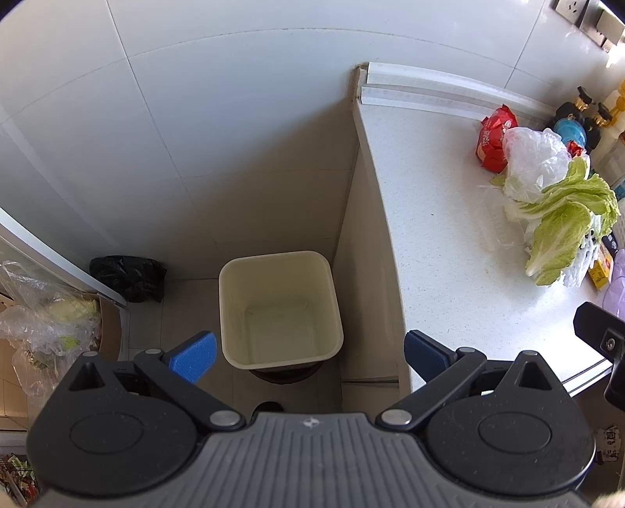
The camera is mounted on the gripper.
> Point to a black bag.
(128, 273)
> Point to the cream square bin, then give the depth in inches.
(279, 308), 31 inches
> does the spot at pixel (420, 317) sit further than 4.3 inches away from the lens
yes
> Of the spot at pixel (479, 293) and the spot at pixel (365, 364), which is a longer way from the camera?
spot at pixel (365, 364)
